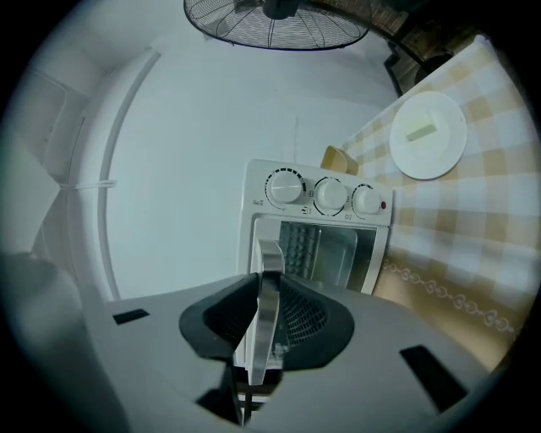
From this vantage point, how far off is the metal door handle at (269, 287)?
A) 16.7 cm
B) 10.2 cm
B
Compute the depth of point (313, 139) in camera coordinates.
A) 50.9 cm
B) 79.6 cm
A
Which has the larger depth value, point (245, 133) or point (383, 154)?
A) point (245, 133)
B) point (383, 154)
A
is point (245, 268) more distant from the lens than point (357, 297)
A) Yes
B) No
A
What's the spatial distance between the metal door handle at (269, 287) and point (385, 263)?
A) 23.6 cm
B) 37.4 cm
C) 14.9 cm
A
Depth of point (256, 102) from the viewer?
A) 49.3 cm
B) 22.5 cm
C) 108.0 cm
A
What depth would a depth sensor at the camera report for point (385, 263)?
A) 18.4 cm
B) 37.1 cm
A
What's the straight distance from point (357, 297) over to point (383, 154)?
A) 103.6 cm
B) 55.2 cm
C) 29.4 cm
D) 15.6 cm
C
